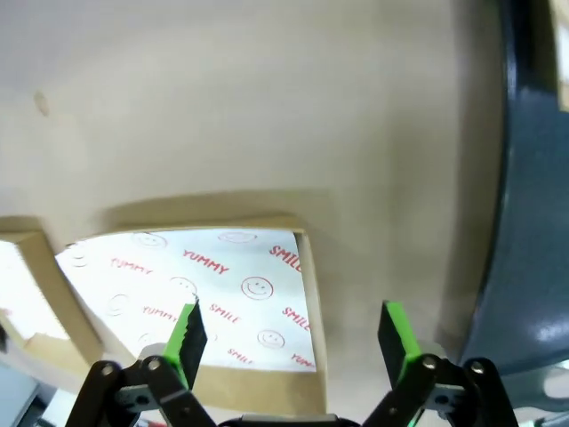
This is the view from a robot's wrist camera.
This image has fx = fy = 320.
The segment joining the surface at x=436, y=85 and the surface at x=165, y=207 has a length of 14 cm.
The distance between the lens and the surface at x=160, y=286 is 18 cm.
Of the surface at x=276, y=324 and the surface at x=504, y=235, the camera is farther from the surface at x=276, y=324.
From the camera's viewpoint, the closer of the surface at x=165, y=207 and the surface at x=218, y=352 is the surface at x=165, y=207.
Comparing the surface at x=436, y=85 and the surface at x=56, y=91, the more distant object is the surface at x=56, y=91.
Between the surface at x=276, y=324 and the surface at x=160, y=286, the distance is 7 cm.
